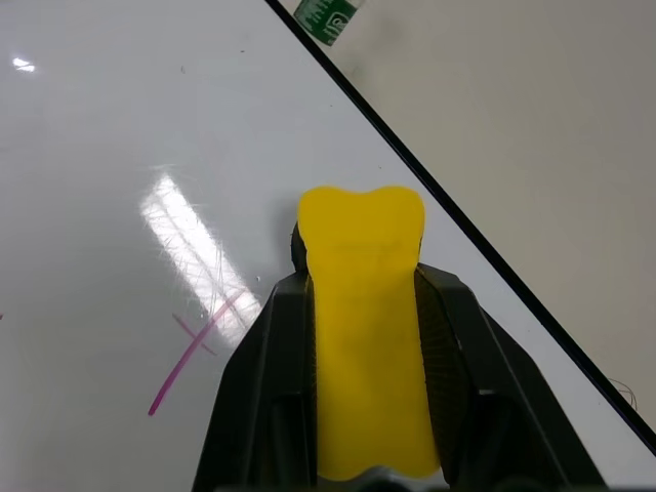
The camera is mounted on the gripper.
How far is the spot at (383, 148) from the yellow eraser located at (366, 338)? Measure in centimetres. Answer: 6.7 centimetres
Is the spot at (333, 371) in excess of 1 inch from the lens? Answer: Yes
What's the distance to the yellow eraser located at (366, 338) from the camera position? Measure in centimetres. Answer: 8.6 centimetres
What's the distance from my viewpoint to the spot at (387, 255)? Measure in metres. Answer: 0.096 metres
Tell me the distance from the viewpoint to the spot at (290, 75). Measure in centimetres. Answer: 13.2 centimetres
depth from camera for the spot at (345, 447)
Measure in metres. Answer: 0.077 metres
